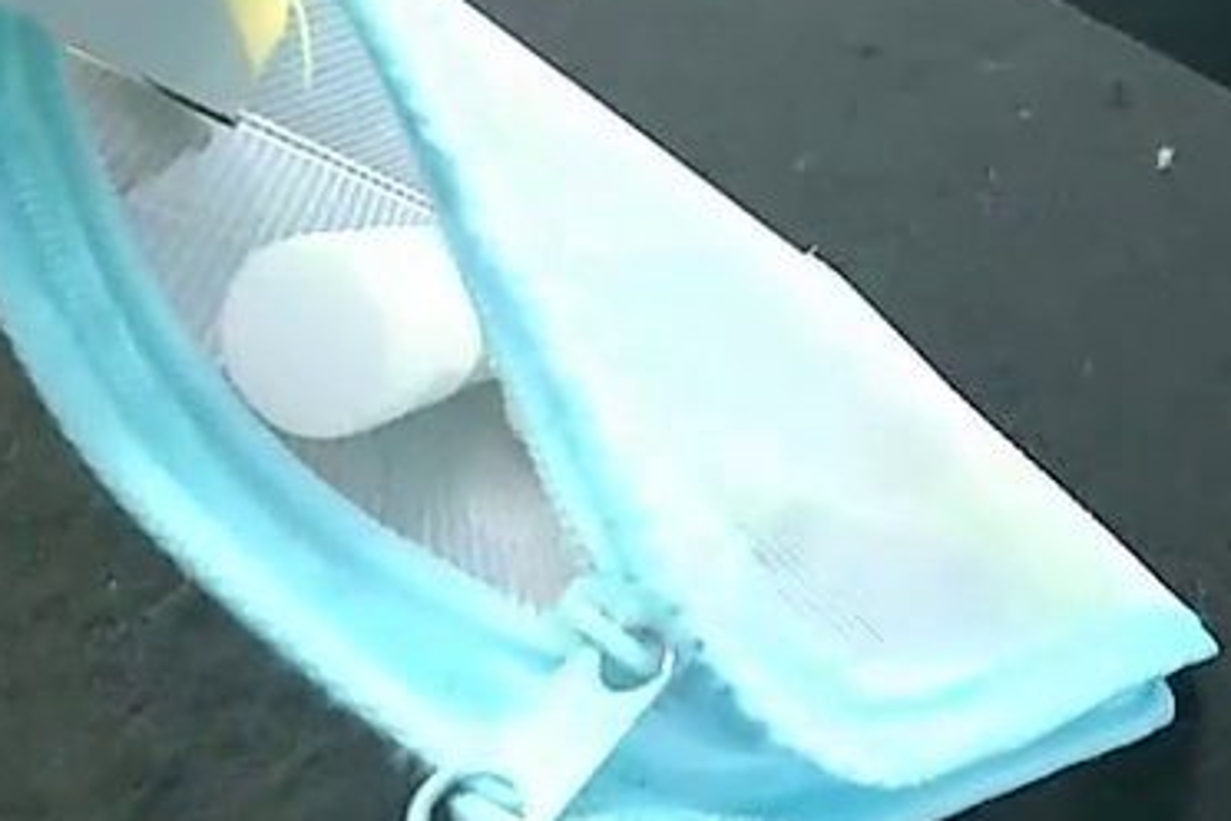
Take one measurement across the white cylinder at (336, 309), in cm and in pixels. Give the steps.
Real span ≈ 2.2 cm
Opposite edges: (307, 235), (382, 423)
Span in the image = √((382 - 307)² + (423 - 235)²) = 202 px
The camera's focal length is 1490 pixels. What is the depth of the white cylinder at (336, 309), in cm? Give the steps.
Depth = focal length · real span / span in the image = 1490 · 2.2 / 202 = 16.2 cm
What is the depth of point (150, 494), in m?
0.136
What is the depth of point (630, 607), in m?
0.134
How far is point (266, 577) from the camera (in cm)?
13.7
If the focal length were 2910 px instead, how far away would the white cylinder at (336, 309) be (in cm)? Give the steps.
Depth = focal length · real span / span in the image = 2910 · 2.2 / 202 = 31.7 cm
